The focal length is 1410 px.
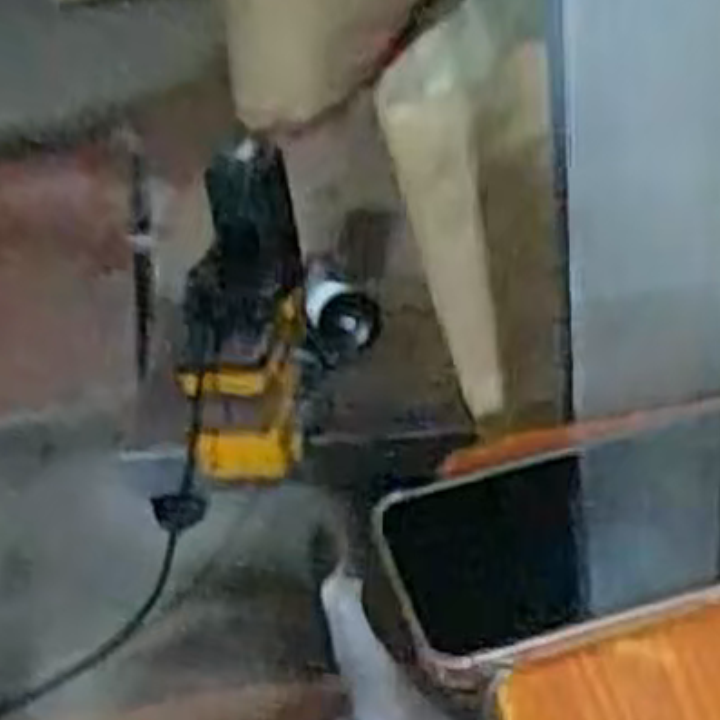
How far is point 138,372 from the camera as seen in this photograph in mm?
1683

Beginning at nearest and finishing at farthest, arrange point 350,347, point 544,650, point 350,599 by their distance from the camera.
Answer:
point 544,650
point 350,599
point 350,347

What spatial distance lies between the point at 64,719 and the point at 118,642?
11.0 cm

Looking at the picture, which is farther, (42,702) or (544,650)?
(42,702)

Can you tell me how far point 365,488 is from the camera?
1.294 metres

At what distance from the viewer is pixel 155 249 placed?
1.830 m

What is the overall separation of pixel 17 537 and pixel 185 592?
223 millimetres

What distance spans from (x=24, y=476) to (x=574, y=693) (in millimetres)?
1173

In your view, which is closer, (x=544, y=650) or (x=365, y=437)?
(x=544, y=650)

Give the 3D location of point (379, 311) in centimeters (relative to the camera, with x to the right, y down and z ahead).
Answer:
(1.7, -4.0, 120.3)

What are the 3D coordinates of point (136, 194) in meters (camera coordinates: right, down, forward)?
(-0.297, -0.216, 1.925)

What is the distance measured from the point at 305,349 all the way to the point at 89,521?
33.9 centimetres

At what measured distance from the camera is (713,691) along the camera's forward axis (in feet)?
1.311

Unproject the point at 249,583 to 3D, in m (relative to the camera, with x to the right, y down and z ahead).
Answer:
(-0.105, 0.211, 1.318)

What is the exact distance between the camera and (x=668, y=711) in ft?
1.306

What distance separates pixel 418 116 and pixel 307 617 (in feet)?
2.388

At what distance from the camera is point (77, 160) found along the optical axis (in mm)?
1996

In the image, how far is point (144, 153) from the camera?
6.360 ft

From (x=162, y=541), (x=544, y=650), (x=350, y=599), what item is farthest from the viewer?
(x=162, y=541)

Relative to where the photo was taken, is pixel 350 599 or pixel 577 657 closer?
pixel 577 657

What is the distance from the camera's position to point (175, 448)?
1.396 meters

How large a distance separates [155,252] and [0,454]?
0.400m

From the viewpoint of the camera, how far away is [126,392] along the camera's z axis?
166.2cm
